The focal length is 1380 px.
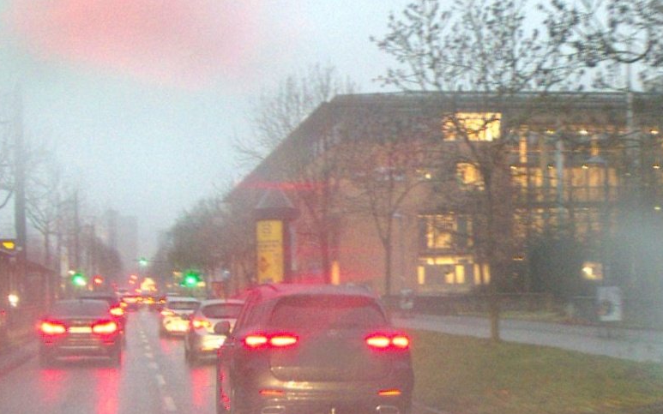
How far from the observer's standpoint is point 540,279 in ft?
234

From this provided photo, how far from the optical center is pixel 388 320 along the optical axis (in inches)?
532

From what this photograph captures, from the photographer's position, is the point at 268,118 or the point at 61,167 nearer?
the point at 61,167

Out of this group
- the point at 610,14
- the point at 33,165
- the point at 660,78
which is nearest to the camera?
the point at 610,14

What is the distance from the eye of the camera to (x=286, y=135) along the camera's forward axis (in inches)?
2194

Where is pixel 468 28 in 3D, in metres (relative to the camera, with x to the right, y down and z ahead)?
(3.17, -3.92, 32.05)

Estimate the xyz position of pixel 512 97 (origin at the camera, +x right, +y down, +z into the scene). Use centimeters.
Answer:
(425, -245, 3245)

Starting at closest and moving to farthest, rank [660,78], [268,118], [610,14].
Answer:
1. [610,14]
2. [660,78]
3. [268,118]

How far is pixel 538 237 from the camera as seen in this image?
6323 cm

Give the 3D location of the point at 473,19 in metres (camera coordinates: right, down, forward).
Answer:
(3.29, -4.12, 32.04)

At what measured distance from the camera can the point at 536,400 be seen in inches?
714

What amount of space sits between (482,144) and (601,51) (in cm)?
1045

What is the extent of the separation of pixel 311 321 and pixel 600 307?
2343 centimetres

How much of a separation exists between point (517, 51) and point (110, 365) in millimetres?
11714

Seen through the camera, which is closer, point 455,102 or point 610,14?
point 610,14

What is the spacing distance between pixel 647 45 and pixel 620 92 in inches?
32.7

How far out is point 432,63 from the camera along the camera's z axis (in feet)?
102

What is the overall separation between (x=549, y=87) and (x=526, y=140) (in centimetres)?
143

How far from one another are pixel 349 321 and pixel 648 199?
118 ft

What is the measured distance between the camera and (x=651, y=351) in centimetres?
2116

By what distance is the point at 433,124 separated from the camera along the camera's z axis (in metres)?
32.2

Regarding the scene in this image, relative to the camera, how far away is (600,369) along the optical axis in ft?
76.7
